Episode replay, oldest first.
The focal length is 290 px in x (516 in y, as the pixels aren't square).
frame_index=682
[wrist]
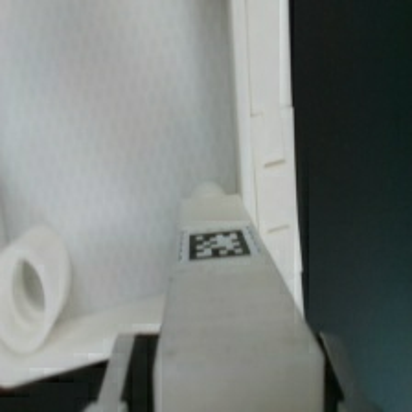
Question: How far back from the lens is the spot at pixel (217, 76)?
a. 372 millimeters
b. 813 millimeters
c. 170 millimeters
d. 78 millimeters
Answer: c

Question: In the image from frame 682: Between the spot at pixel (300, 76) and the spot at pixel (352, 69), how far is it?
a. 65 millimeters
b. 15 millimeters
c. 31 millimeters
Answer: c

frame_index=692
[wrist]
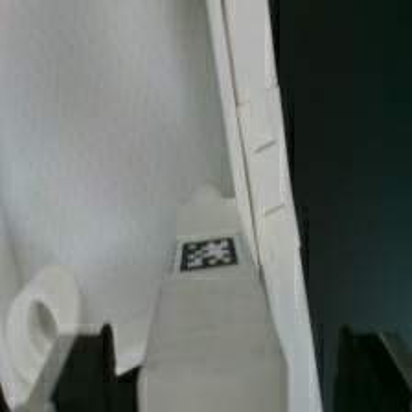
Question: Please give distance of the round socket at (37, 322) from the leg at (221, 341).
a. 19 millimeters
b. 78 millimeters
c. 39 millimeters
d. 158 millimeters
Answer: d

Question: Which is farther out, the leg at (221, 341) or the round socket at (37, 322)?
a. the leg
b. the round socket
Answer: b

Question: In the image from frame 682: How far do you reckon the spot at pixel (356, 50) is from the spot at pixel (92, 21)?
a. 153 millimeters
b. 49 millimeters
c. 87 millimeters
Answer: a

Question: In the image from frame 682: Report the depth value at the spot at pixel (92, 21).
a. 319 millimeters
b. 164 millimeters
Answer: b

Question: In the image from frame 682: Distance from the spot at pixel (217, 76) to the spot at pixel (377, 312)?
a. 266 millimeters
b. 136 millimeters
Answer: b

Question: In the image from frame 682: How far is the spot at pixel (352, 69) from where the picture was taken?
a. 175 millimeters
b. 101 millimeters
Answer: a

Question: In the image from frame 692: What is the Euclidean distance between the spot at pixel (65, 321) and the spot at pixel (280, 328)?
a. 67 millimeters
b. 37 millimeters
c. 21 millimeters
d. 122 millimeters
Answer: d

